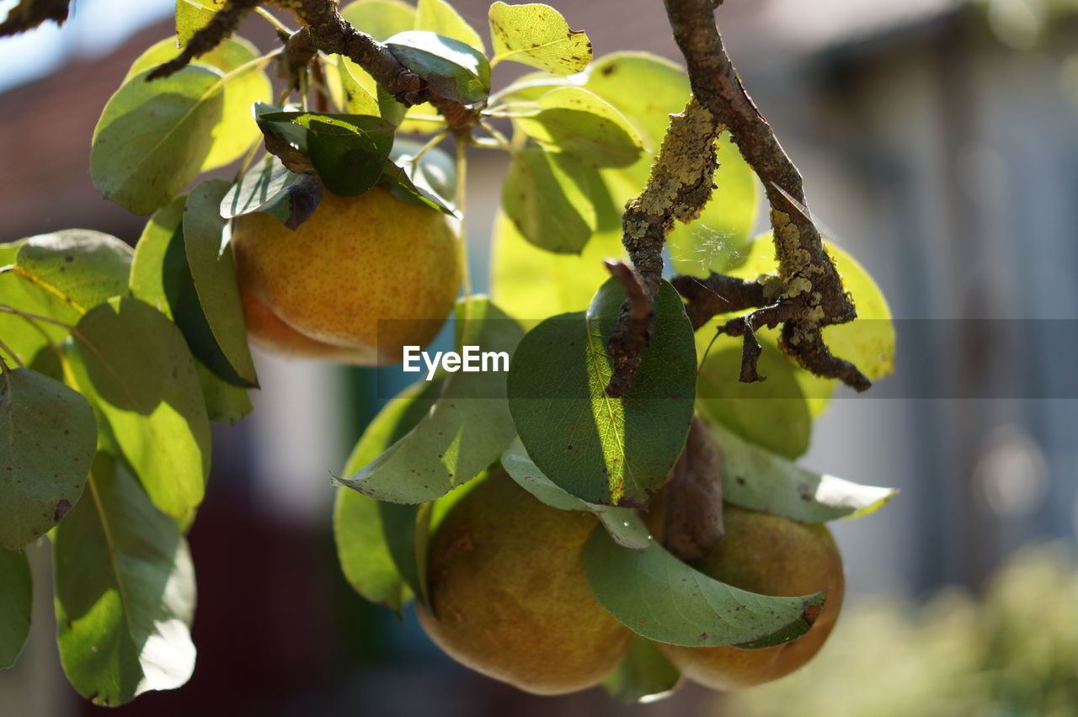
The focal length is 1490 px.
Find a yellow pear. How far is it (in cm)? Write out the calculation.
Pixel: (349, 278)
Endpoints: (241, 289), (458, 267)
Span in pixels = sqrt((458 - 241)^2 + (289 - 267)^2) = 218 px
Actual span ≈ 6.5 cm
Depth = focal length * actual span / span in pixels = 1490 * 6.5 / 218 = 44.4 cm
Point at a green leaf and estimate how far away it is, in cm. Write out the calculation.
Pixel: (122, 591)
Endpoints: (109, 455), (130, 698)
Span in pixels = sqrt((130 - 109)^2 + (698 - 455)^2) = 244 px
Actual span ≈ 7.4 cm
Depth = focal length * actual span / span in pixels = 1490 * 7.4 / 244 = 45.2 cm
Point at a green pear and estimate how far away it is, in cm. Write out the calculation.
Pixel: (520, 591)
Endpoints: (461, 498), (580, 688)
Span in pixels = sqrt((580 - 461)^2 + (688 - 498)^2) = 224 px
Actual span ≈ 6.7 cm
Depth = focal length * actual span / span in pixels = 1490 * 6.7 / 224 = 44.6 cm
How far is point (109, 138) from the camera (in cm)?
43.6
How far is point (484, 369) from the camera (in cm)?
44.8
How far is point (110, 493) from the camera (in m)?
0.464
